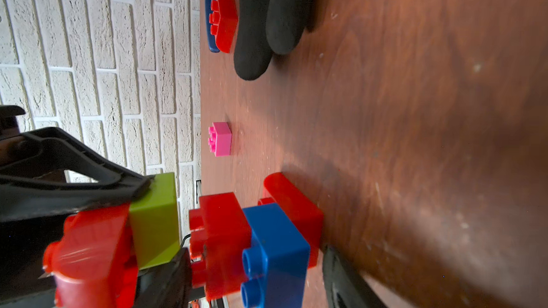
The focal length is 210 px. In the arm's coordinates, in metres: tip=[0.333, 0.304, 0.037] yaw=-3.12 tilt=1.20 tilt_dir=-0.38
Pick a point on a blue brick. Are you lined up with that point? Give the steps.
Blue brick: at (275, 257)
Going straight down, the gripper lands at: (261, 259)
Error right in the image ≈ 0.017 m
Error up in the image ≈ 0.011 m
Image right, in the arm's axes = (cos(yaw), sin(yaw)) = (cos(-3.12), sin(-3.12)) = (-1.000, -0.022)
Image up, in the arm's axes = (-sin(yaw), cos(yaw)) = (0.022, -1.000)
Move = error right · image right + error up · image up = 0.017 · (-1.000, -0.022) + 0.011 · (0.022, -1.000) = (-0.017, -0.011) m
Goal = tip + move = (0.333, 0.304) + (-0.017, -0.011) = (0.316, 0.293) m
Length of the move = √((-0.017)² + (-0.011)²) = 0.02025 m
Lined up (within 0.02 m)? 0.02025 ≥ 0.02, so no
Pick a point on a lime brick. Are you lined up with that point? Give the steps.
Lime brick: at (155, 218)
Going straight down, the gripper lands at: (261, 259)
Error right in the image ≈ -0.023 m
Error up in the image ≈ 0.015 m
Image right, in the arm's axes = (cos(yaw), sin(yaw)) = (cos(-3.12), sin(-3.12)) = (-1.000, -0.022)
Image up, in the arm's axes = (-sin(yaw), cos(yaw)) = (0.022, -1.000)
Move = error right · image right + error up · image up = -0.023 · (-1.000, -0.022) + 0.015 · (0.022, -1.000) = (0.023, -0.014) m
Goal = tip + move = (0.333, 0.304) + (0.023, -0.014) = (0.356, 0.290) m
Length of the move = √(0.023² + (-0.014)²) = 0.027 m
Lined up (within 0.02 m)? 0.027 ≥ 0.02, so no
